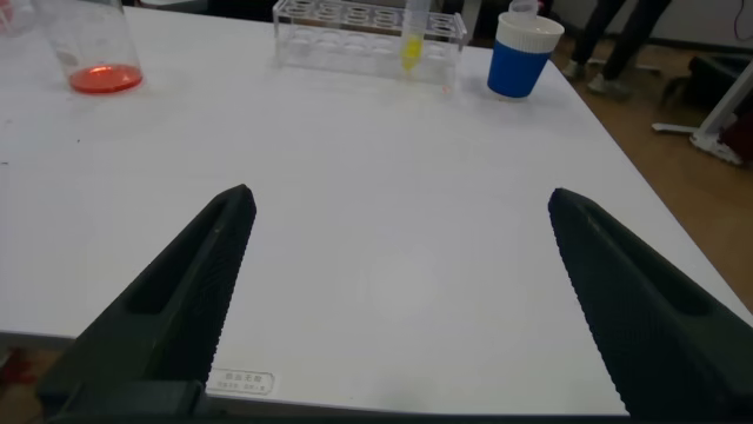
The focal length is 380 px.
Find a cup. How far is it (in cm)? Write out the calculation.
Position in the image: (530, 34)
Edges: (493, 51), (546, 61)
Span in the image = sqrt((546 - 493)^2 + (61 - 51)^2) = 54 px
Actual span ≈ 6.4 cm
Distance = focal length * actual span / span in the image = 380 * 6.4 / 54 = 45.0 cm
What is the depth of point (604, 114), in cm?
214.6
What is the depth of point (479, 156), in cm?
39.7
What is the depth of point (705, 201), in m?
1.642
